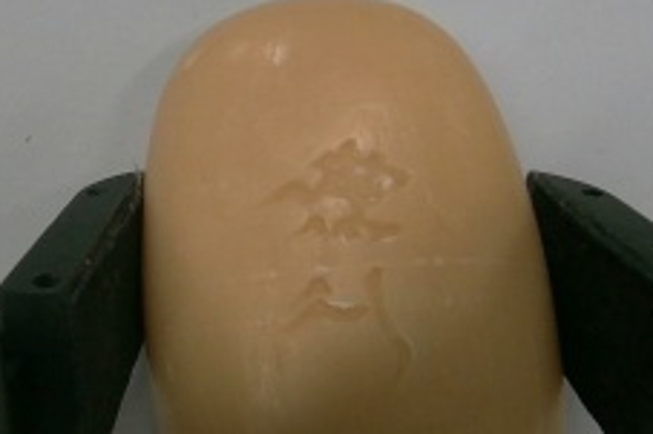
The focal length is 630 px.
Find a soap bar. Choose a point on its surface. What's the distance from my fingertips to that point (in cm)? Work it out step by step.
Where the fingertips would meet: at (323, 222), depth ≈ 11.4 cm
Soap bar: at (352, 346), depth ≈ 6.9 cm
Ahead = object depth − fingertip depth = 6.9 − 11.4 = -4.5 cm
Right of the fingertips ≈ -0.1 cm
Down from the fingertips ≈ 1.1 cm
Straight-line distance = √(ahead² + right² + down²) = √((-4.5)² + (-0.1)² + 1.1²) = 4.6 cm
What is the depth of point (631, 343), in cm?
7.1
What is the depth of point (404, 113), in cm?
7.9
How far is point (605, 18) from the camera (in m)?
0.121
